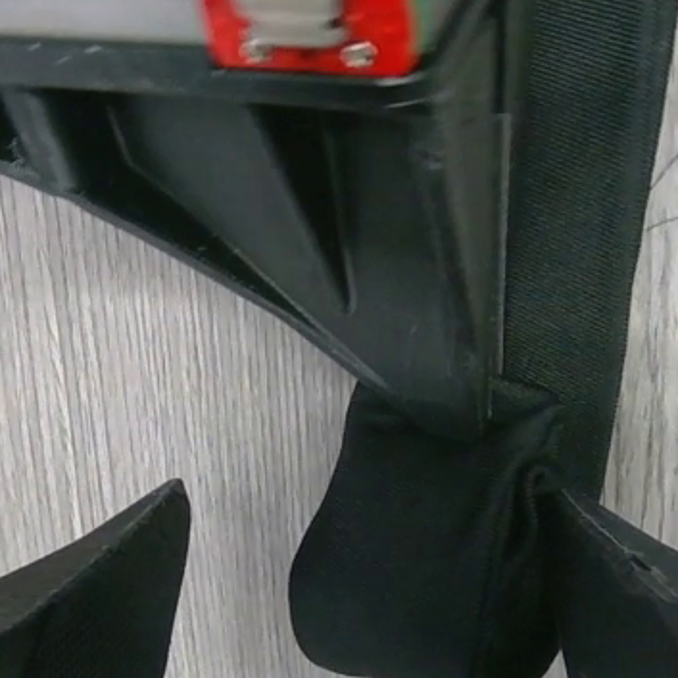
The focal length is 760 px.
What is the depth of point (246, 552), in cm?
18.1
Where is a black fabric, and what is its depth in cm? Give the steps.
Position in the image: (417, 573)
Opposite edges: (298, 556), (538, 556)
Apparent span = 538 - 298 = 240 px
Real span: about 4.5 cm
Distance from the camera = focal length * real span / apparent span = 760 * 4.5 / 240 = 14.2 cm
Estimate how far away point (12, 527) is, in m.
0.204
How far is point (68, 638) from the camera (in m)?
0.089
